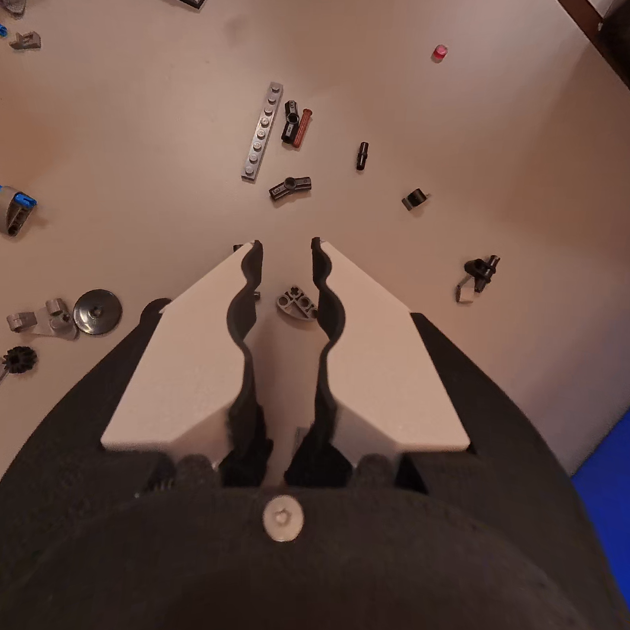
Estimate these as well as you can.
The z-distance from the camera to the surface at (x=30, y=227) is 17.5 centimetres.
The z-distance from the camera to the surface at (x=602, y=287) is 22.1 centimetres.
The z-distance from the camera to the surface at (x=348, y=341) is 8.7 centimetres.
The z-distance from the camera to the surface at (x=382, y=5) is 21.5 centimetres.
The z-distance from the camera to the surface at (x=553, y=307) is 21.6 centimetres.
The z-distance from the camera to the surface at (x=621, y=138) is 23.2 centimetres.
